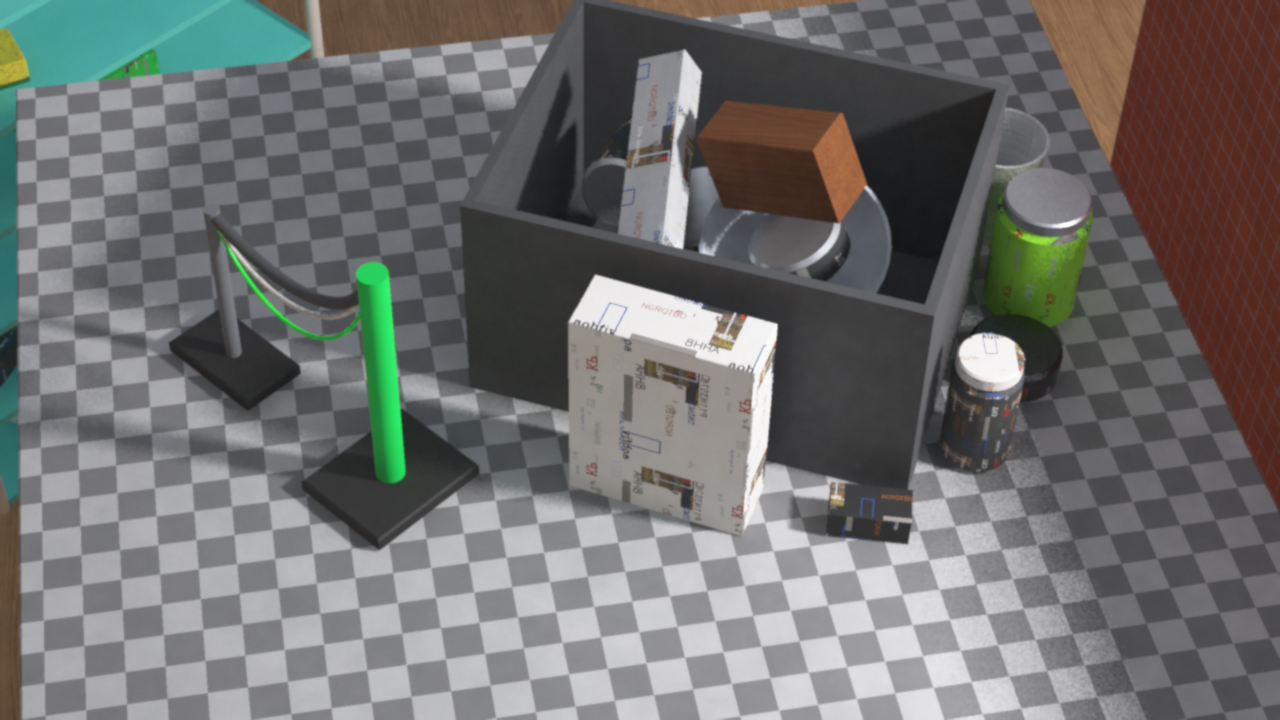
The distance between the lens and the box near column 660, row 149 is 1.99 metres.
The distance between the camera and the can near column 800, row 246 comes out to 2.00 metres.
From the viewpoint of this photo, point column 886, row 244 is 2.02 metres away.
